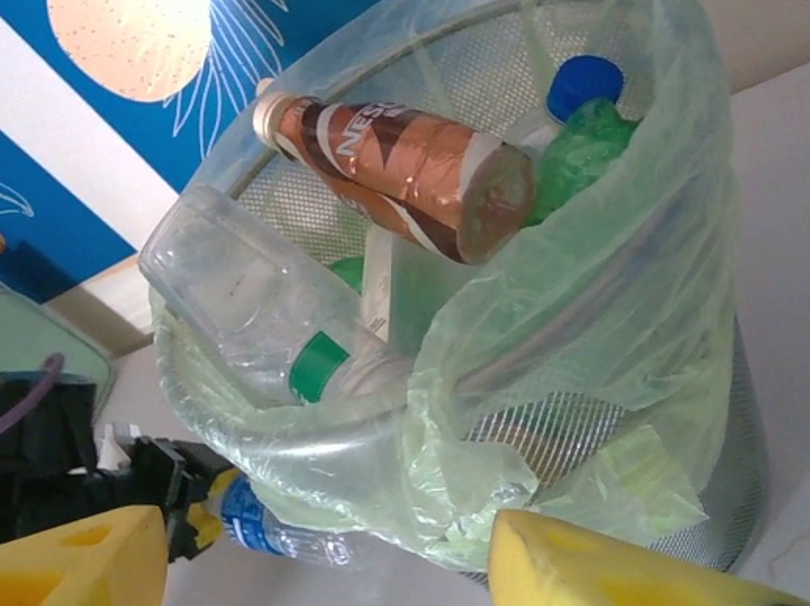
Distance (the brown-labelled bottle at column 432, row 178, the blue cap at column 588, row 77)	4 inches
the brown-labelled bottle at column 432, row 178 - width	2 inches
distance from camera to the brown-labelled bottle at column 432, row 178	10 inches
